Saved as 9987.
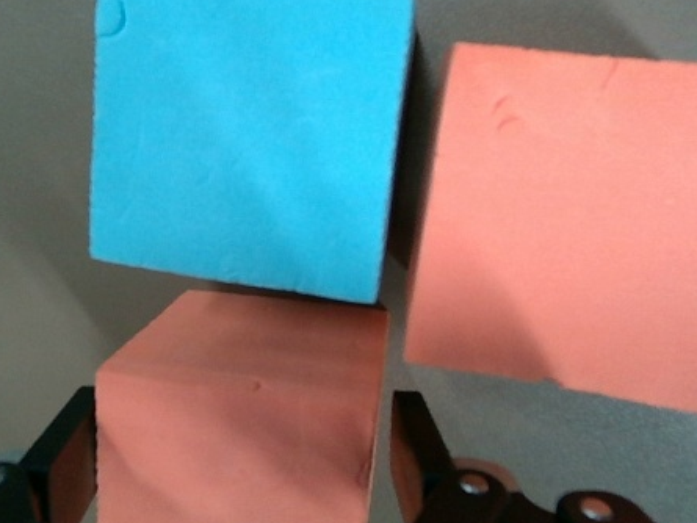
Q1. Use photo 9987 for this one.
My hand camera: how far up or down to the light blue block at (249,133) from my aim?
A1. 79 mm up.

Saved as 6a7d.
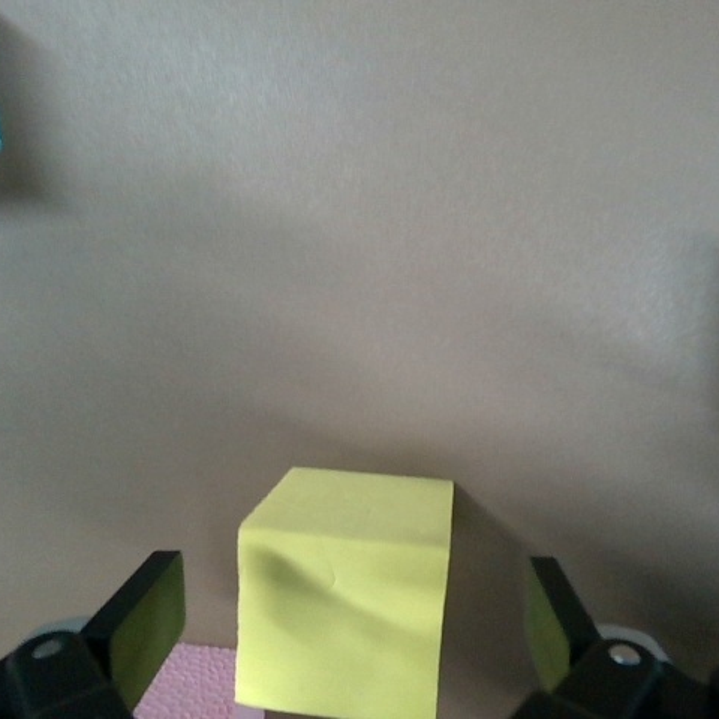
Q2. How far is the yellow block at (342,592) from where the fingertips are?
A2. Around 9 mm.

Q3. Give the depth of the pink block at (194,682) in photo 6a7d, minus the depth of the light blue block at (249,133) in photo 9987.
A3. 108 mm.

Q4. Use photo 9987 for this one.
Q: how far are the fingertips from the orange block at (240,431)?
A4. Around 41 mm.

